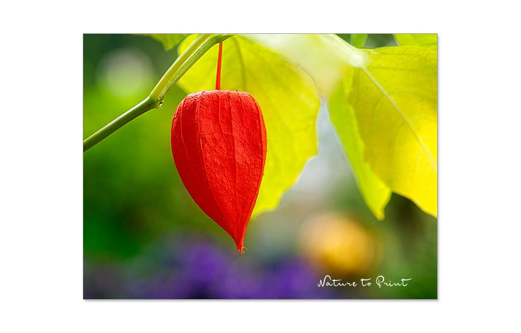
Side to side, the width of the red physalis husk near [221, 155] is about 3.0 cm.
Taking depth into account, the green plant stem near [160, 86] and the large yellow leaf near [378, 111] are 8.2 cm apart.
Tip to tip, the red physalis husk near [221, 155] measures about 5.3 cm.
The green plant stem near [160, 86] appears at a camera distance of 27.7 cm.
